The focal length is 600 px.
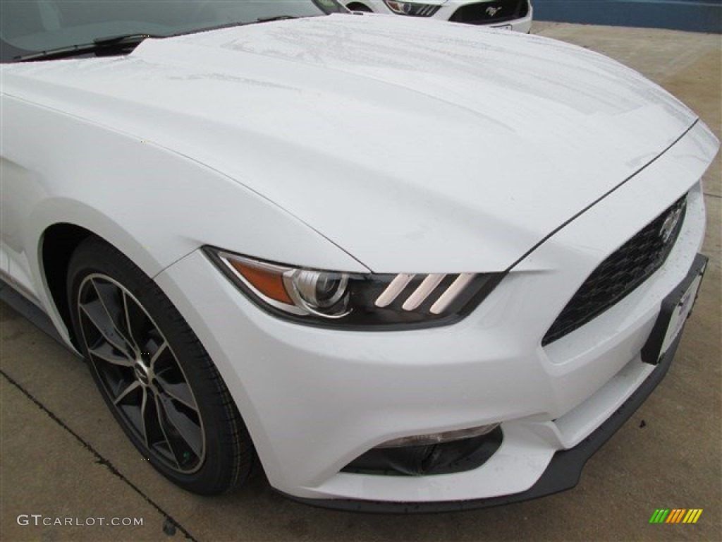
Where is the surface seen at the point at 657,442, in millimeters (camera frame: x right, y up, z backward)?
(1013, -584, -2035)

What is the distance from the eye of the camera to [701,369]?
7.80ft

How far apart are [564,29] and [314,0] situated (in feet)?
27.6

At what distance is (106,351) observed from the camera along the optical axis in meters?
1.94

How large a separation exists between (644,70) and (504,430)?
707cm

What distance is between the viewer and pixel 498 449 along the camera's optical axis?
1.39 meters

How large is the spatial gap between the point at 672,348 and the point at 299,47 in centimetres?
161

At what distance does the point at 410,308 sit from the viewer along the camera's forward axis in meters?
1.28

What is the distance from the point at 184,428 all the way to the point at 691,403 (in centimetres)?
180

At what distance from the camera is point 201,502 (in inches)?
73.0

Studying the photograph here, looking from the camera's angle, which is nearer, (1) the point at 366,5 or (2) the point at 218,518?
(2) the point at 218,518

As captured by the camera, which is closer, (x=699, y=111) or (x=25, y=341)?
(x=25, y=341)

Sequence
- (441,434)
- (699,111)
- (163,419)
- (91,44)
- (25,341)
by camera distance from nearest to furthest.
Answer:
1. (441,434)
2. (163,419)
3. (91,44)
4. (25,341)
5. (699,111)

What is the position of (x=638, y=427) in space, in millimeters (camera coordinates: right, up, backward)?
(975, -549, -2094)

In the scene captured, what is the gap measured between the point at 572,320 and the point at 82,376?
1948 mm

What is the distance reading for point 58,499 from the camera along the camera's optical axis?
1895 millimetres

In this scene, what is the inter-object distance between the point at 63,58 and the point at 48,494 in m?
1.48

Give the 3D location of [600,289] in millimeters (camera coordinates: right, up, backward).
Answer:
(589, -46, -1465)

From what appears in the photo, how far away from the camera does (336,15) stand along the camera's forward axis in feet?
9.28

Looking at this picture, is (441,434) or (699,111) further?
(699,111)

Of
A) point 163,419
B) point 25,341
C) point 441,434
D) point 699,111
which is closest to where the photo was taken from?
point 441,434

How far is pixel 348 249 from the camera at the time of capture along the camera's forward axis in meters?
1.26

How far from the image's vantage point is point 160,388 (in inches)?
68.9
